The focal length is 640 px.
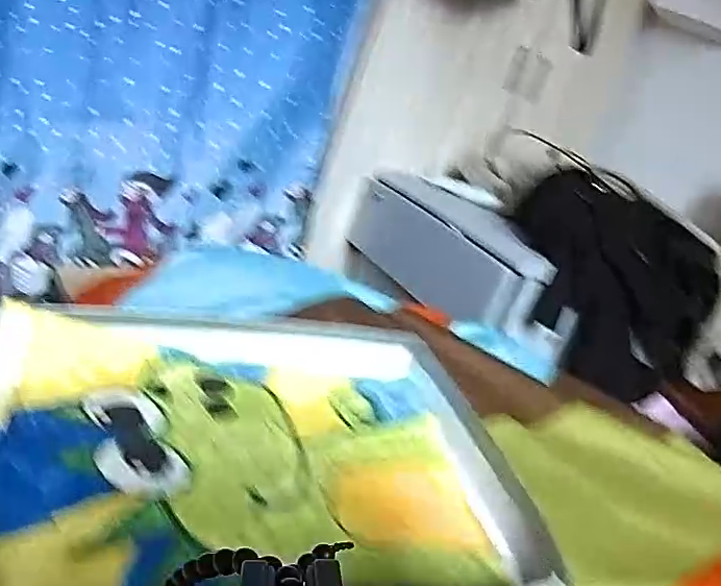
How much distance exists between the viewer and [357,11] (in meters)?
0.961

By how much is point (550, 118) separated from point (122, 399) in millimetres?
1186

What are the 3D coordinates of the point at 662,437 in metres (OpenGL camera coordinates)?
(0.337, -0.143, -0.638)

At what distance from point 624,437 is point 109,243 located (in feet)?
2.384

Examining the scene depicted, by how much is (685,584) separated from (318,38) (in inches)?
33.04

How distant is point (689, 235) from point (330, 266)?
65.1 centimetres

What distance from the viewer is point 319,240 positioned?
1.171 m

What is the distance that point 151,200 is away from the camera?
87.9 centimetres

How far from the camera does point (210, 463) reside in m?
0.366

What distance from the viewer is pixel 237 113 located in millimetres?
883

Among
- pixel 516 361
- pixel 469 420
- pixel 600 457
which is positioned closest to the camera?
pixel 469 420

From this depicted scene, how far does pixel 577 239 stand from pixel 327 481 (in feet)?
2.187

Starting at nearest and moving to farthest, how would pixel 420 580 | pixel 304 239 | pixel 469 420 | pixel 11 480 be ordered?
pixel 11 480, pixel 420 580, pixel 469 420, pixel 304 239

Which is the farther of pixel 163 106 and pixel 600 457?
pixel 163 106

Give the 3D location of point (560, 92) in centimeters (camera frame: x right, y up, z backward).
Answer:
(43.5, 44.6, -130.2)

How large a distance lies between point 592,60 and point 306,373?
1177 millimetres

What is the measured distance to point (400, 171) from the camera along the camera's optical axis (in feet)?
3.884

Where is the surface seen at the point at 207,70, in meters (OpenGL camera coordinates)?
(-0.204, 0.321, -0.851)

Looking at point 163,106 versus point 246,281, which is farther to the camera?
point 163,106

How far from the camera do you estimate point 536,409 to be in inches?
23.37

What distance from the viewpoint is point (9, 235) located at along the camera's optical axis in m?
0.815

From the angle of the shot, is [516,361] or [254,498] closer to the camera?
[254,498]

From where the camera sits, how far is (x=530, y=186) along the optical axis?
1.105 meters
